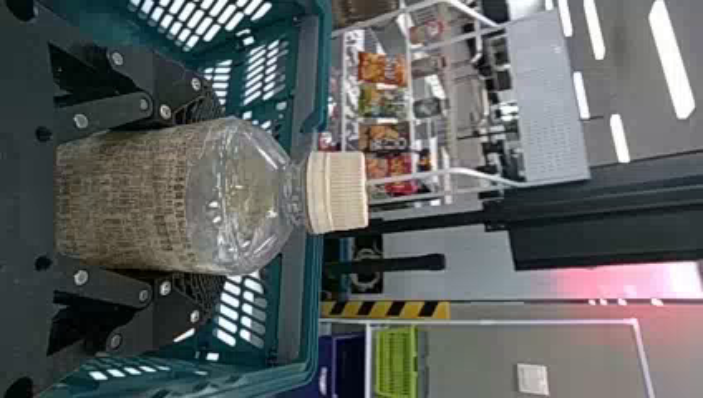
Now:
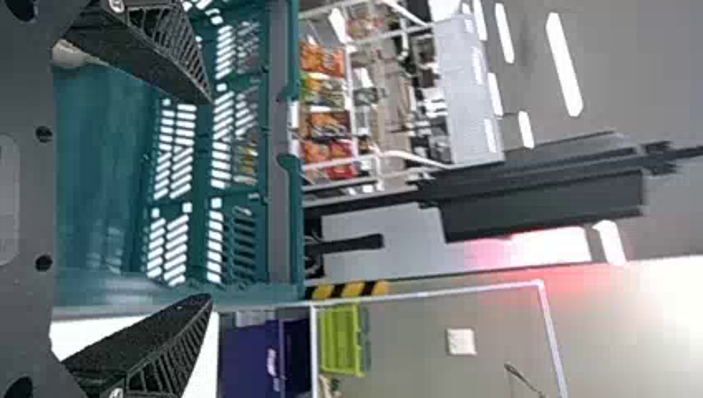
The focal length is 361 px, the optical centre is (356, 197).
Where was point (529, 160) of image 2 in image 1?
[622, 178]
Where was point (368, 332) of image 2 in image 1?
[427, 357]
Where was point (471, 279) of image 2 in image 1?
[547, 308]
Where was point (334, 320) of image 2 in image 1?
[389, 342]
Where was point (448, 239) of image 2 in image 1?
[518, 267]
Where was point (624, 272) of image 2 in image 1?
out of view
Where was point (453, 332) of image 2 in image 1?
[523, 368]
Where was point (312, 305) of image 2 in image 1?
[368, 324]
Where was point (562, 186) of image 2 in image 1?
[668, 212]
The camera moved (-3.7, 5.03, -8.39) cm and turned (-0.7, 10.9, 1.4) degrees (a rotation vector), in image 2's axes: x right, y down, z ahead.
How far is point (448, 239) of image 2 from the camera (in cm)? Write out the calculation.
Match in image 1: (518, 267)
Lens distortion: small
With the camera's turn undone = (518, 267) rotated by (0.7, -10.9, -1.4) degrees = (442, 255)
Shift in y = 255 - 239 = 16 px
Pixels from centre = 255 - 197 = 58 px
Depth = (focal length * move down - pixels from centre * move ahead) / shift = (361 * 5.03 - 58 * (-8.39)) / 16 = (1815.83 - (-486.62)) / 16 = 2302.45 / 16 = 143.9 cm
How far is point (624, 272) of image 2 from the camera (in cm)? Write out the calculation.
Match in image 1: out of view, so can't triangulate
Estimated depth: about 176.9 cm
